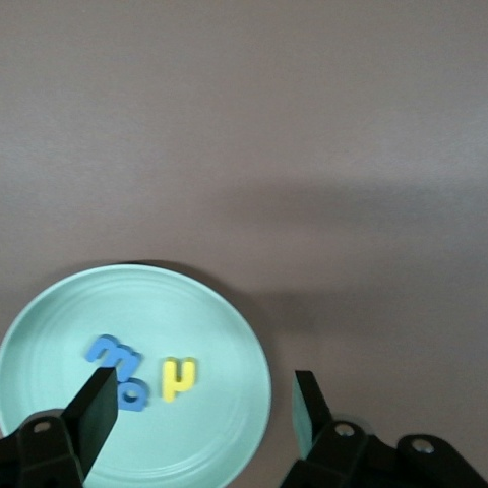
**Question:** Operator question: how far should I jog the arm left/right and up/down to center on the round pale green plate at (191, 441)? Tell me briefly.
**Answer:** Shift it 21mm left and 105mm down.

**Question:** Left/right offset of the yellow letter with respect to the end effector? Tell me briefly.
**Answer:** About 33mm left.

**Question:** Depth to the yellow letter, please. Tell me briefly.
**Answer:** The camera is 299mm from the yellow letter.

